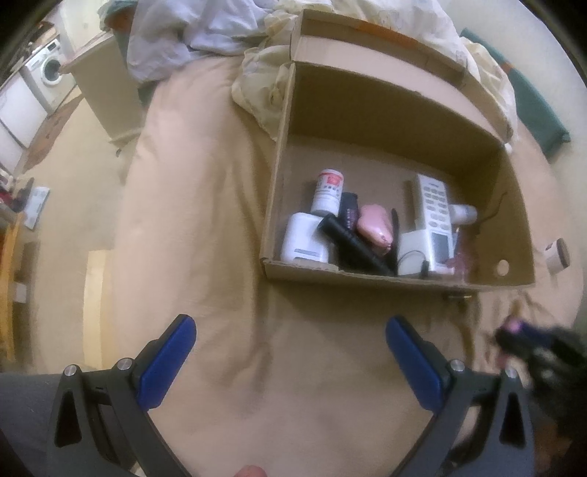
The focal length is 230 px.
(1) Is the surface at (394,402) farther from the camera than the surface at (369,139), or is it the other way around?
Solution: surface at (369,139)
(2) Give me the depth of the surface at (250,59). Answer in centimeters.
Solution: 25.8
(3) Quick one: depth of the surface at (218,311)? Answer in centimeters.
Solution: 19.4
(4) Seen from the camera, which is farther off, the surface at (401,209) or the surface at (327,331)?
Solution: surface at (401,209)
(5) distance from the surface at (308,251) to the surface at (394,402)? Answer in centimeters.
Solution: 18.4
(6) Depth of the surface at (308,251) from the viewer? Answer in centimeters.
Solution: 20.1
